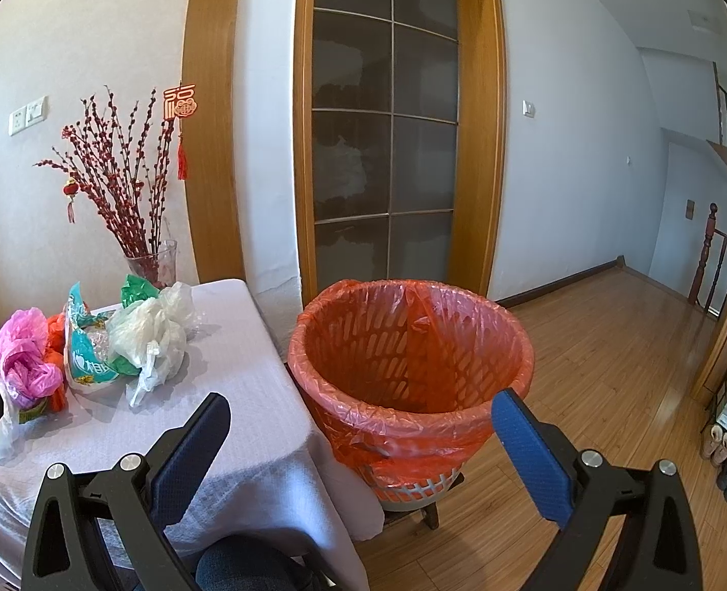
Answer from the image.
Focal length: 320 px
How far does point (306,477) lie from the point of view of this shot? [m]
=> Around 0.22 m.
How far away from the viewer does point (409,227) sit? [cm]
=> Around 163 cm.
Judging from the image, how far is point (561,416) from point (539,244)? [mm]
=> Roughly 1154 mm in a straight line.
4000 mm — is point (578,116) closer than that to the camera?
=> Yes.
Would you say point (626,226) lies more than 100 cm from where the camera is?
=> Yes.
